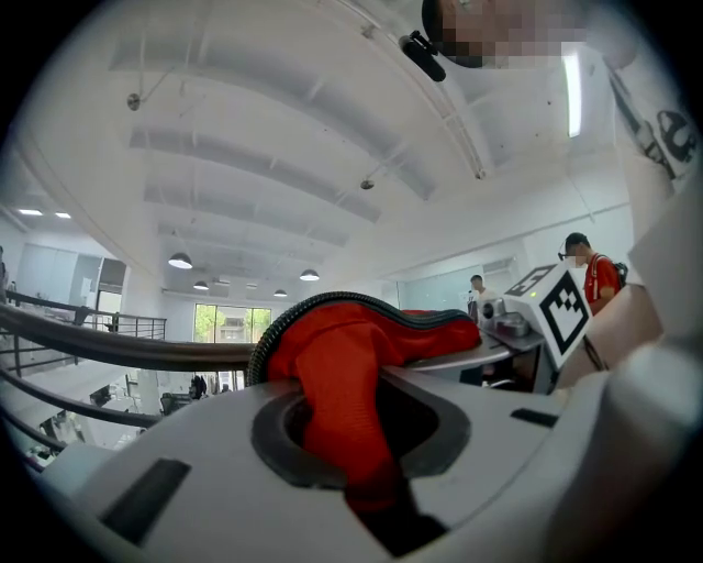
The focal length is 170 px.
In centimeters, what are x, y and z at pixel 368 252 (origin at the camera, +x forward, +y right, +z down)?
(458.8, 40.5, -82.3)

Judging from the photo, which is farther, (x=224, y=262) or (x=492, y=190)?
(x=224, y=262)

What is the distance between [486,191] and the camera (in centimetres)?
243.4

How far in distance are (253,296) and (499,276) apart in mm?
8613

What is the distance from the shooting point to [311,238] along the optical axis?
15.238ft

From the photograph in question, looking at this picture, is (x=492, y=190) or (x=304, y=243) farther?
(x=304, y=243)

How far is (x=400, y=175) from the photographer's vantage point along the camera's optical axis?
2694 mm

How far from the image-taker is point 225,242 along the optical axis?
4.15 meters

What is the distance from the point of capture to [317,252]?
5607 mm

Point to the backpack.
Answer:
(341, 406)

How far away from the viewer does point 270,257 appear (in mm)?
5243

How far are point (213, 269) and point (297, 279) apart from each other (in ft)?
11.04

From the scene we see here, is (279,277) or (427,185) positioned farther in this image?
(279,277)

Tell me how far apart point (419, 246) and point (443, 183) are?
4.906 ft

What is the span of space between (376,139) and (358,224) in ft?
8.33

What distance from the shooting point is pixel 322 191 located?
3302 millimetres

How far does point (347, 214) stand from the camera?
4.16 metres

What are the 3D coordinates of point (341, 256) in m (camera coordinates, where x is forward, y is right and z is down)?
(5.423, -0.431, -0.824)
